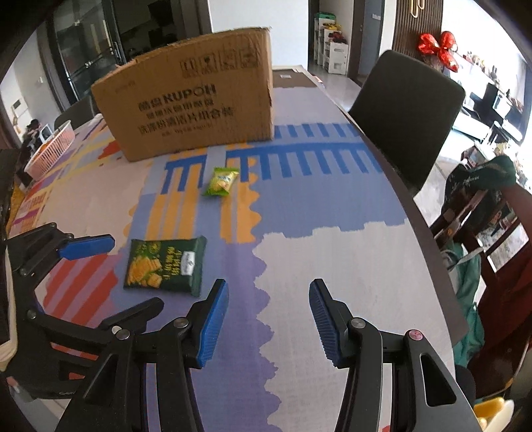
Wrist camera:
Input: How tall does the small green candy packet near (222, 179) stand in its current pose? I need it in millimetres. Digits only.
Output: 16
